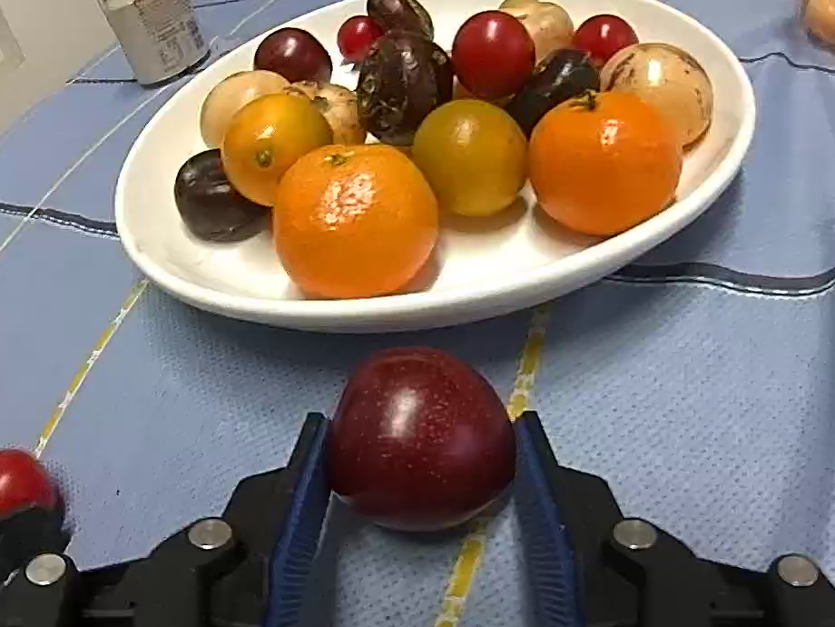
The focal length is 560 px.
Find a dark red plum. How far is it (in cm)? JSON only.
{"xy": [422, 439], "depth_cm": 10.4}
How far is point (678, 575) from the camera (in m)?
0.07
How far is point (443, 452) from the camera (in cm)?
10.4
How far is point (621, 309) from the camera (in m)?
0.16
